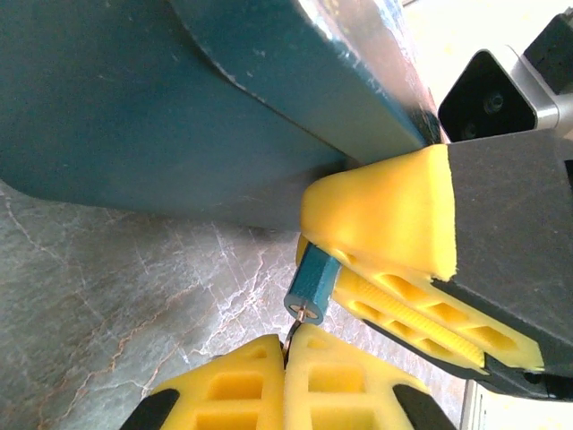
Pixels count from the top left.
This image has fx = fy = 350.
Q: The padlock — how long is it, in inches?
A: 0.7 inches
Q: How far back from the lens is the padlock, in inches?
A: 3.5 inches
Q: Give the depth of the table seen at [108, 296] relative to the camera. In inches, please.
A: 4.0 inches
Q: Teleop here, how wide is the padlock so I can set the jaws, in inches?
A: 0.4 inches
